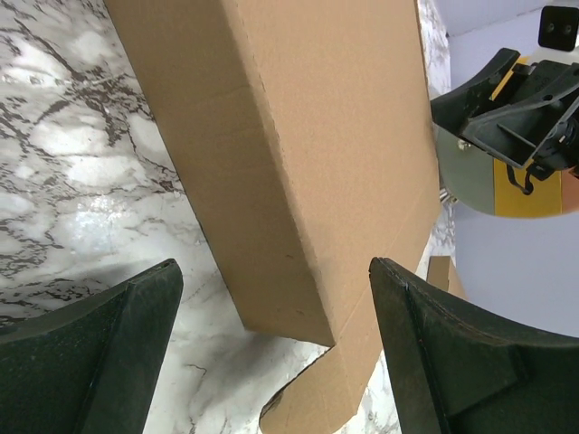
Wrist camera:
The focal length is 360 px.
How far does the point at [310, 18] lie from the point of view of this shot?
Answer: 15.9 cm, roughly.
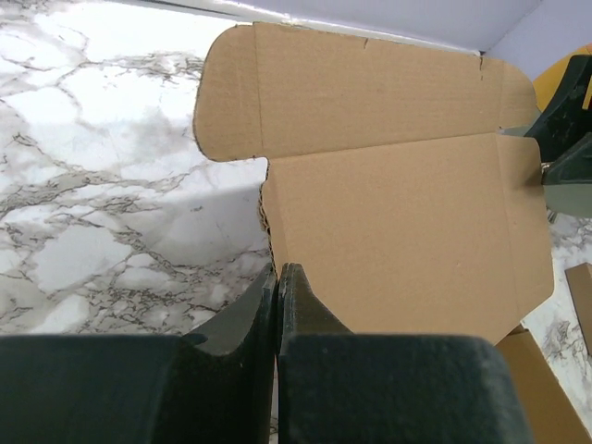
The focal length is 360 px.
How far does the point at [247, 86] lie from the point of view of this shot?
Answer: 15.6 cm, roughly.
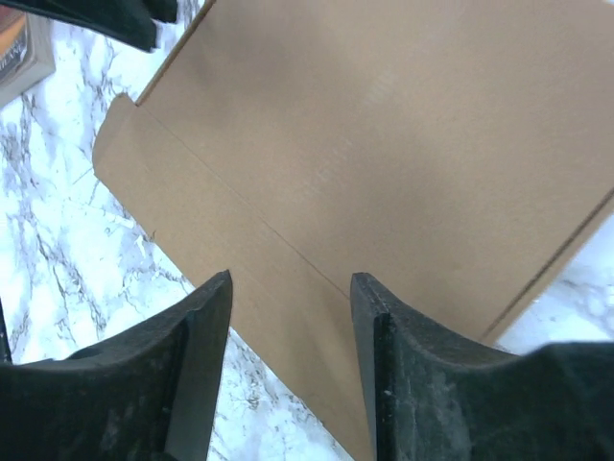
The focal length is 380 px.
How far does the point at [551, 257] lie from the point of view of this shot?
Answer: 16.8 cm, roughly.
